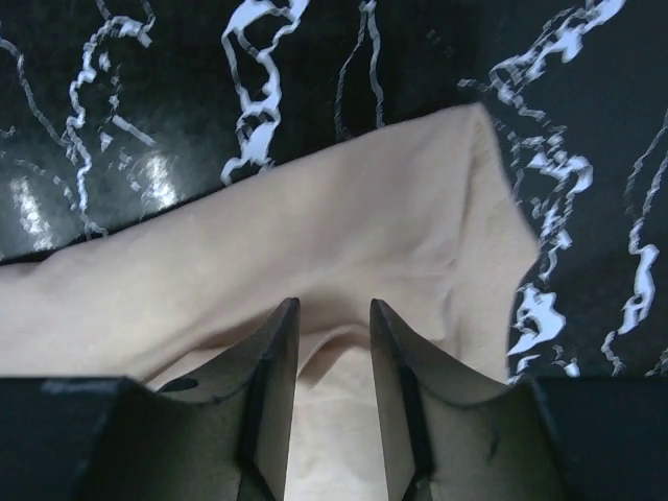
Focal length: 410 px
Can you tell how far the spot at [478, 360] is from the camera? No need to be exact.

Approximately 22 cm.

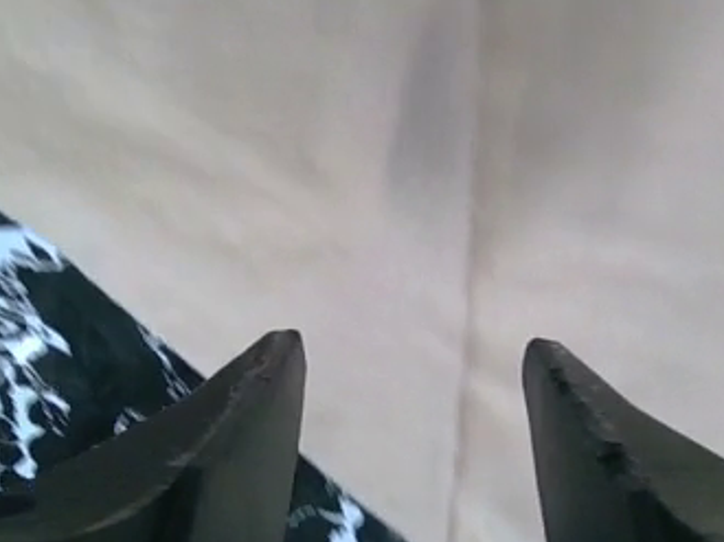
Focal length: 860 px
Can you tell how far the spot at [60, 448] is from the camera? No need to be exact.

Approximately 27 cm.

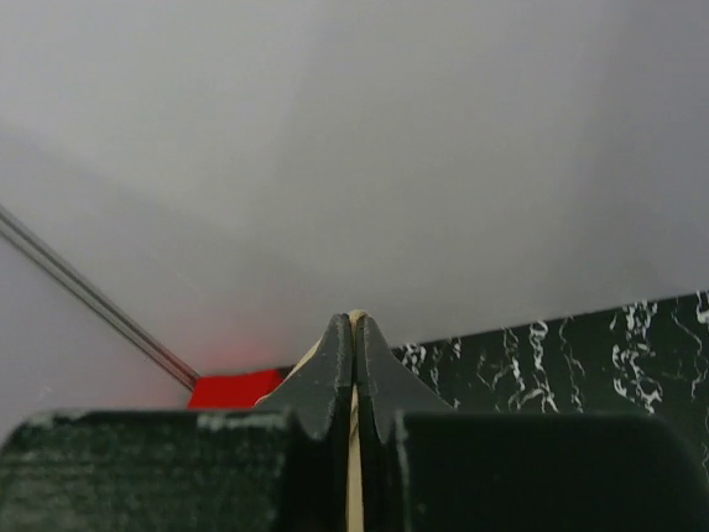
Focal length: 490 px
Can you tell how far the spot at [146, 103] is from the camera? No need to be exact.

Approximately 63 cm.

